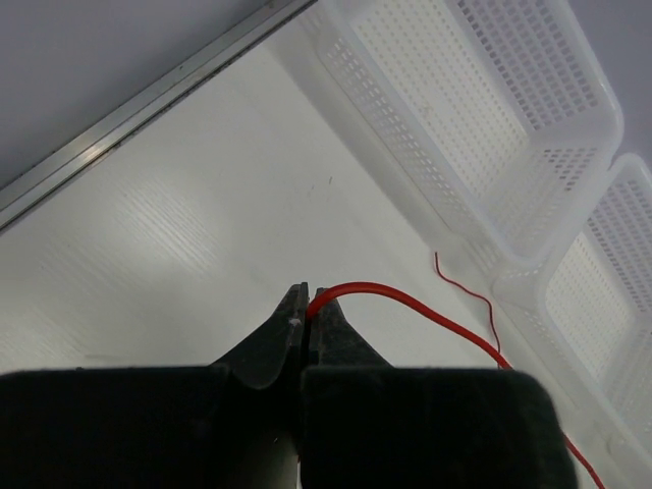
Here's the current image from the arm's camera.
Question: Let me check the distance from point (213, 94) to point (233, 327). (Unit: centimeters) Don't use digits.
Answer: twenty-two centimetres

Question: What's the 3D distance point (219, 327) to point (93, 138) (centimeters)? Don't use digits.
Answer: twenty centimetres

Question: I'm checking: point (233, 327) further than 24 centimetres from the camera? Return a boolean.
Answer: true

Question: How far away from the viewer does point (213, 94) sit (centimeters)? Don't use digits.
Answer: thirty-eight centimetres

